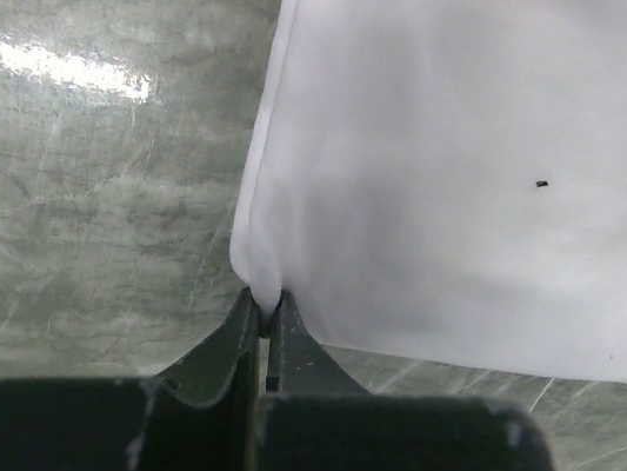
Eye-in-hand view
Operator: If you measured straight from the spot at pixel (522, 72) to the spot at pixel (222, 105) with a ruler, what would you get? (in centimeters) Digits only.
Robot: 7.5
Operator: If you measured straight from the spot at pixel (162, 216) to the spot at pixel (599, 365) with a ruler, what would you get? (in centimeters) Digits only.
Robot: 16.8
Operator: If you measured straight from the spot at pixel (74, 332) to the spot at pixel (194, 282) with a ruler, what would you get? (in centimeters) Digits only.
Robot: 4.5
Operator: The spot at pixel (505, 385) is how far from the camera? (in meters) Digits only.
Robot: 0.195
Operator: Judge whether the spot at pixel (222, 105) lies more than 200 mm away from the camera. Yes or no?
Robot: No.
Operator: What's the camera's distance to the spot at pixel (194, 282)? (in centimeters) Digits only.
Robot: 14.4
